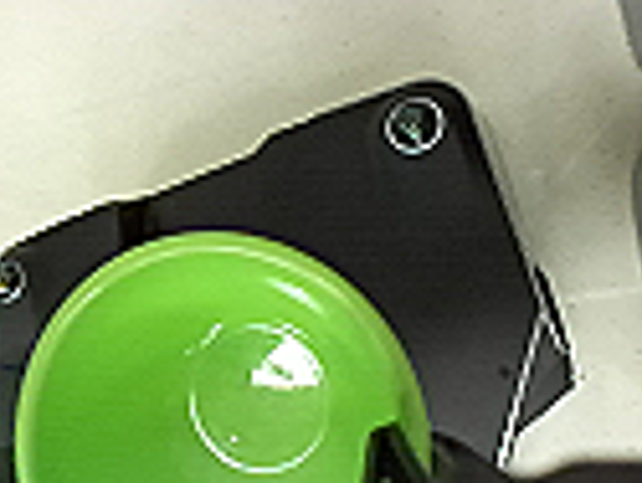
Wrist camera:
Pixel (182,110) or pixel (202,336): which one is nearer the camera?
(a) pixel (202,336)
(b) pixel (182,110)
(a)
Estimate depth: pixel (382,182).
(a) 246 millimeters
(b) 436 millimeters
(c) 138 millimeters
(b)
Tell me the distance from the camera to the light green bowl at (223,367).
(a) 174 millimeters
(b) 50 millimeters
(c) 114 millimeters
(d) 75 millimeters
(a)
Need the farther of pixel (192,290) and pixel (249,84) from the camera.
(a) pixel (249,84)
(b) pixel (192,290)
(a)
